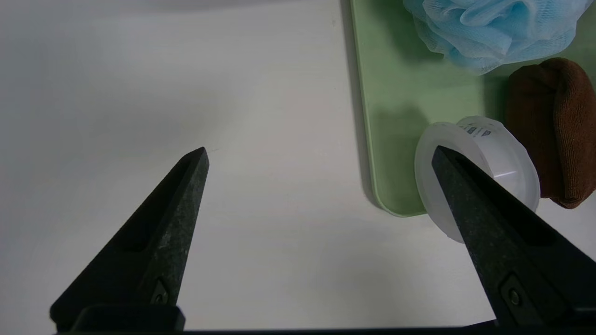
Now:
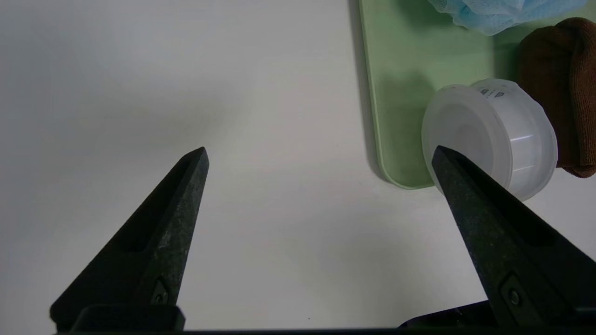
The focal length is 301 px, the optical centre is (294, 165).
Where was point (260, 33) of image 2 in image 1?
[260, 66]
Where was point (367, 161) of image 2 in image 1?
[361, 188]
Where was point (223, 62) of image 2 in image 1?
[225, 93]
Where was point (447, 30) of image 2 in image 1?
[438, 66]
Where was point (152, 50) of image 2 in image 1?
[157, 81]
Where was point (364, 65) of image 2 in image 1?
[359, 97]
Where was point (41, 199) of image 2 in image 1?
[45, 222]
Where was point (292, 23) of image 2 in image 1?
[291, 56]
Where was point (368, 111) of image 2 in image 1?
[362, 141]
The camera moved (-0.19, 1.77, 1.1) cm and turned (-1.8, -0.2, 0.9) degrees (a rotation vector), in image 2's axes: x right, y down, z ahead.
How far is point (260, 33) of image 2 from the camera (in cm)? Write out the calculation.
Match in image 1: (260, 66)
Lens distortion: small
With the camera's turn undone = (260, 66) rotated by (1.8, 0.2, -0.9) degrees = (259, 56)
Disparity in y = 56 − 33 = 23 px
Pixels from centre = 56 − 165 = -109 px
Depth = (focal length × move down − pixels from centre × move ahead) ÷ disparity = (301 × 1.77 − (-109) × 1.1) ÷ 23 = (532.77 − (-119.9)) ÷ 23 = 652.67 ÷ 23 = 28.4 cm
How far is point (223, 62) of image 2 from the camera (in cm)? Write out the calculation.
Match in image 1: (225, 93)
Lens distortion: small
With the camera's turn undone = (225, 93) rotated by (1.8, 0.2, -0.9) degrees = (224, 84)
Disparity in y = 84 − 62 = 22 px
Pixels from centre = 84 − 165 = -81 px
Depth = (focal length × move down − pixels from centre × move ahead) ÷ disparity = (301 × 1.77 − (-81) × 1.1) ÷ 22 = (532.77 − (-89.1)) ÷ 22 = 621.87 ÷ 22 = 28.3 cm
